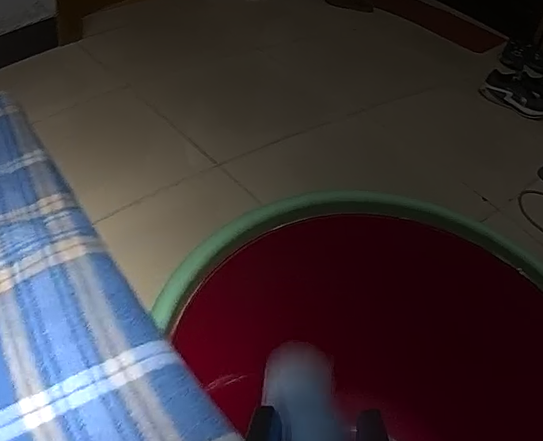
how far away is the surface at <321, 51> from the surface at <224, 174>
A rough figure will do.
My estimate is 82 cm.

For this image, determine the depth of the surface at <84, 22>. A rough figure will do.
Somewhere near 181 cm.

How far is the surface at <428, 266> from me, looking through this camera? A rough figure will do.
That's 29 cm.

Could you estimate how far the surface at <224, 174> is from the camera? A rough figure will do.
That's 114 cm.

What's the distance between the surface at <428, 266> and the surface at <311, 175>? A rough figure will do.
The distance is about 89 cm.

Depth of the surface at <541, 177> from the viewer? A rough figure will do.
I'd say 129 cm.

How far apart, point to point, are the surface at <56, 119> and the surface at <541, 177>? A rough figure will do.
approx 142 cm

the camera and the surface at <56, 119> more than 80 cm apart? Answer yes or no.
Yes.

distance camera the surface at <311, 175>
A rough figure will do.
It's about 117 cm away.

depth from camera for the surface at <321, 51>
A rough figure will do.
About 171 cm from the camera.

